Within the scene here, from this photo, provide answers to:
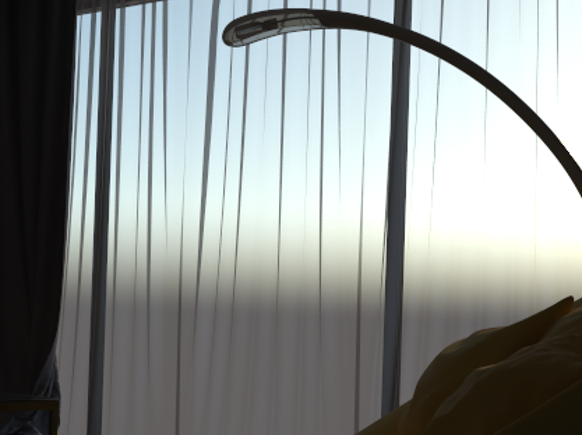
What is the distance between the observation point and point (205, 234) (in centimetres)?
619

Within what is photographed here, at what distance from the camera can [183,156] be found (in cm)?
636

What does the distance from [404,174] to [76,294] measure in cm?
218

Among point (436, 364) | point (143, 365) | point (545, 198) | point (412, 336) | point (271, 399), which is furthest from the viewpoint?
point (143, 365)

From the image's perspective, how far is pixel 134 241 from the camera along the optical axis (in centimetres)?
657

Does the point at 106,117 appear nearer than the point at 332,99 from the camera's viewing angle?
No

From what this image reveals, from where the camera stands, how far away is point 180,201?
20.8 ft

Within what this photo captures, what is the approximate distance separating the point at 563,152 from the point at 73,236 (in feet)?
11.7

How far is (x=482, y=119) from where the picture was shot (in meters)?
5.42

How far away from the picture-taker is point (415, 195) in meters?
5.52

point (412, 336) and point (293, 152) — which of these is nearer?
point (412, 336)

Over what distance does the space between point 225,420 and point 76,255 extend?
141 cm

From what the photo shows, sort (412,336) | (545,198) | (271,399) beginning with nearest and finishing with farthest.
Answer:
(545,198) < (412,336) < (271,399)

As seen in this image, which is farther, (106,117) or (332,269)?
(106,117)

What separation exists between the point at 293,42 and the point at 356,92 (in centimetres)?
45

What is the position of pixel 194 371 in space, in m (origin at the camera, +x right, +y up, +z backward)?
(-0.49, -0.78, -6.16)

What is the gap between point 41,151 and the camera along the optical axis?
22.4 ft

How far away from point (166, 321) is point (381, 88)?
1.70 m

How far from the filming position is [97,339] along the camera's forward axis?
21.7 ft

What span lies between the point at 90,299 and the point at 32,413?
694 millimetres

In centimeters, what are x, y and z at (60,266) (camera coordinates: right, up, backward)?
(-126, -27, -670)

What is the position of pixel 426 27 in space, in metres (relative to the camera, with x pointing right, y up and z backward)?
(0.61, 0.85, -5.58)

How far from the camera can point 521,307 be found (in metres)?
5.17
